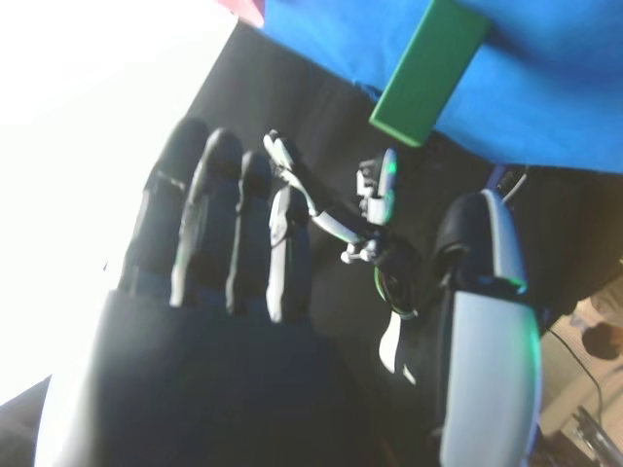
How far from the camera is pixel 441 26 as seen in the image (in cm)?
14.3

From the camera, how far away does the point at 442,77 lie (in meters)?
0.152
